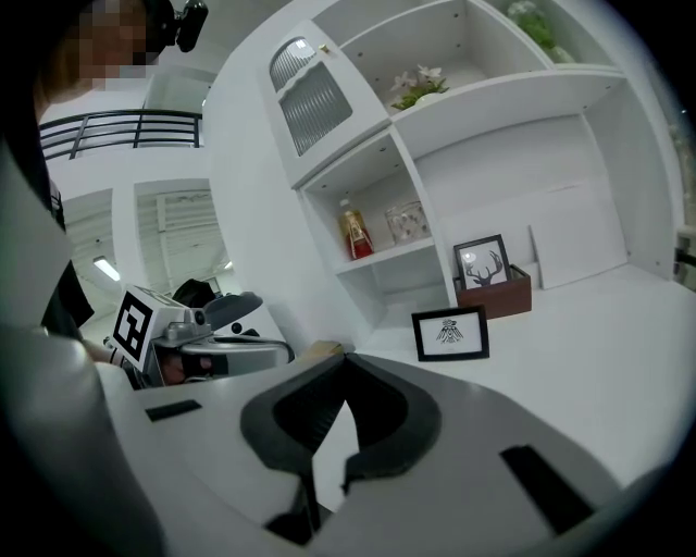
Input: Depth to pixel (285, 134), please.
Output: 369 mm
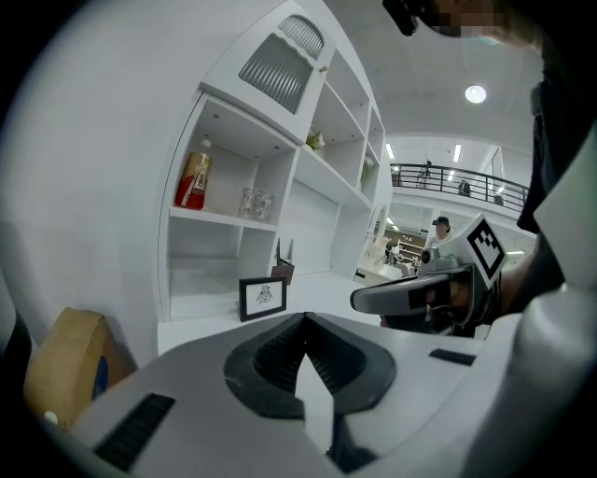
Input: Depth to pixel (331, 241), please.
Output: 1039 mm
